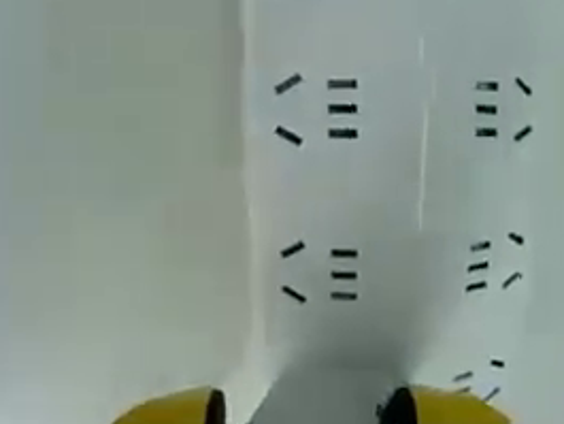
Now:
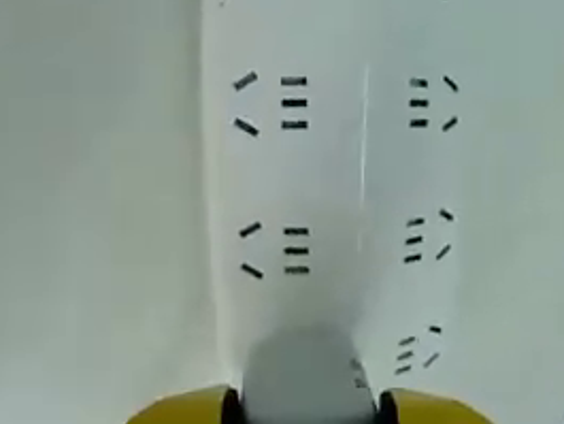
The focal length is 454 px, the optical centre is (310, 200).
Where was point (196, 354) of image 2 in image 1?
[245, 377]
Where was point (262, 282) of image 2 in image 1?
[305, 307]
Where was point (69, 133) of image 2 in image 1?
[107, 143]
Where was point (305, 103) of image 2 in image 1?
[355, 109]
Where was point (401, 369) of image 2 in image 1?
hidden
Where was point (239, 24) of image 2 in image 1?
[280, 21]
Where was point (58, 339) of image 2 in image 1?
[101, 354]
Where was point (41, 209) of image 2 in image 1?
[81, 223]
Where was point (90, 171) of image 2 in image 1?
[131, 183]
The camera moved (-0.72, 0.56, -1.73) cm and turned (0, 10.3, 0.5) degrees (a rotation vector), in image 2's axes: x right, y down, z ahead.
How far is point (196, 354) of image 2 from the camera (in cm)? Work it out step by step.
In image 1: (245, 377)
Lens distortion: too large to triangulate
Estimated depth: about 17.8 cm
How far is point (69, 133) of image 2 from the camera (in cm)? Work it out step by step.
In image 1: (107, 143)
Lens distortion: too large to triangulate
Estimated depth: about 14.8 cm
